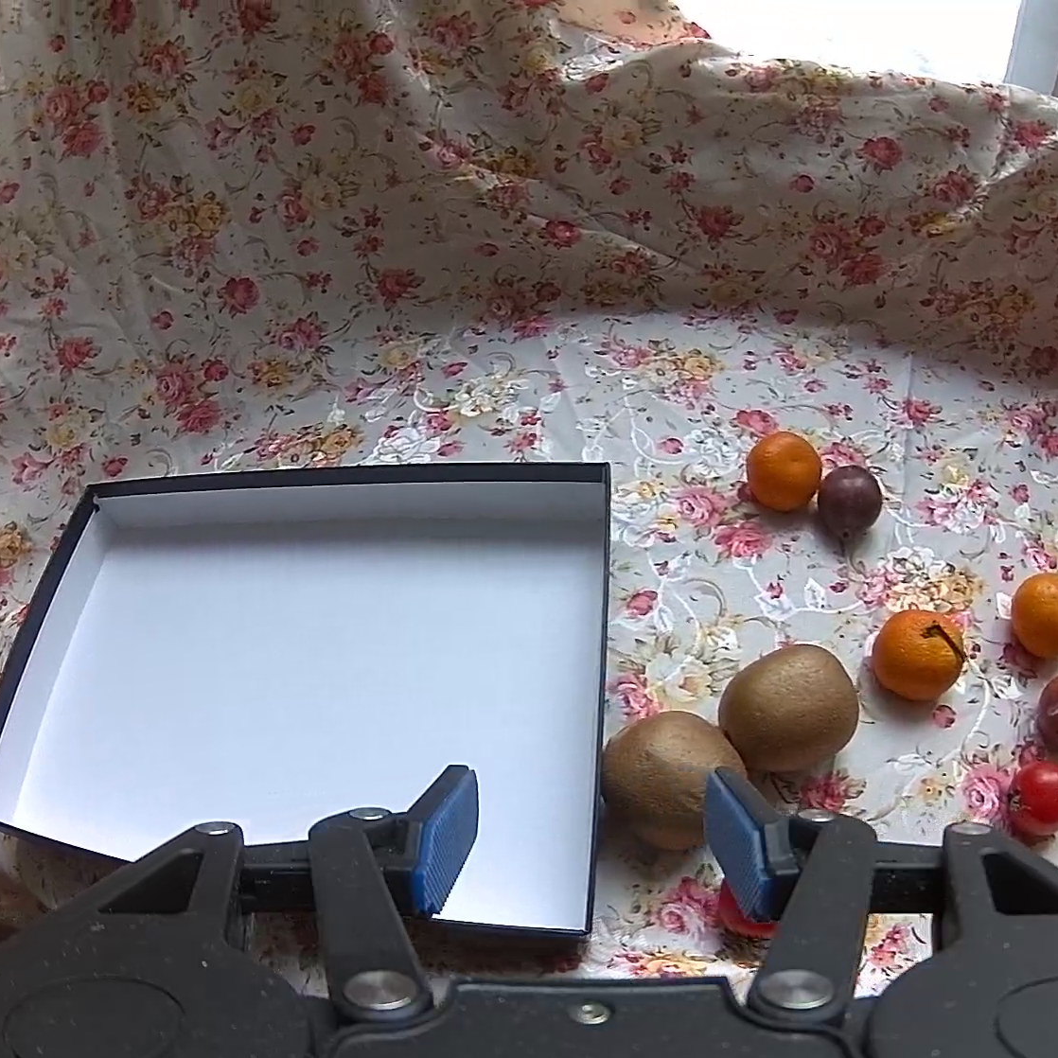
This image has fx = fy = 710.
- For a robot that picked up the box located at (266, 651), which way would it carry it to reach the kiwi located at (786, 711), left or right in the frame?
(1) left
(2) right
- 2
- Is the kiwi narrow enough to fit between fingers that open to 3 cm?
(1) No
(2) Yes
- 1
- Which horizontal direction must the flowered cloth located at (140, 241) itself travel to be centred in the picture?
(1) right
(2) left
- 1
